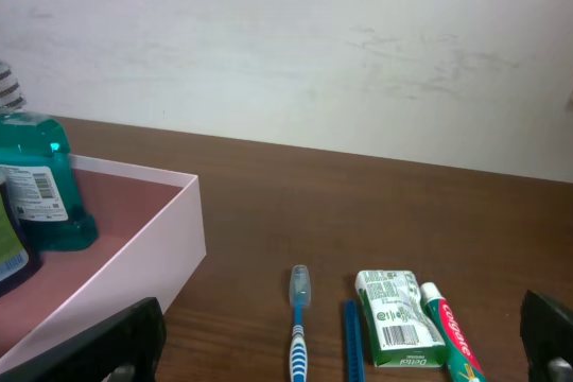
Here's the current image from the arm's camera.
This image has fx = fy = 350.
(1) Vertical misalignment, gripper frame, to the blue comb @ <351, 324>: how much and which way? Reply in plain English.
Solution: About 15.1 centimetres down.
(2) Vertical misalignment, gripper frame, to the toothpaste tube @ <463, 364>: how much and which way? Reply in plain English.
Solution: About 15.2 centimetres down.
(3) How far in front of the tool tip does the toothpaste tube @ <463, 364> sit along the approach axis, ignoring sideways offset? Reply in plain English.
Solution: Approximately 10.6 centimetres.
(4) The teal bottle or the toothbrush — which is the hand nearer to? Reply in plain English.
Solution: The toothbrush sits closer.
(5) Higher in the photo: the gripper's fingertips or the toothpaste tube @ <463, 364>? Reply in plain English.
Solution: In the photo, the gripper's fingertips appear higher than the toothpaste tube @ <463, 364>.
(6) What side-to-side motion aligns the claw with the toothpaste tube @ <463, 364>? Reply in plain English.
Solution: It comes to 9.9 centimetres to the right.
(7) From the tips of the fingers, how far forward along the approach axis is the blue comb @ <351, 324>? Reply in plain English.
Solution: 14.4 centimetres forward.
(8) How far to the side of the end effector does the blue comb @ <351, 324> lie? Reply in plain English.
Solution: Around 1.8 centimetres to the right.
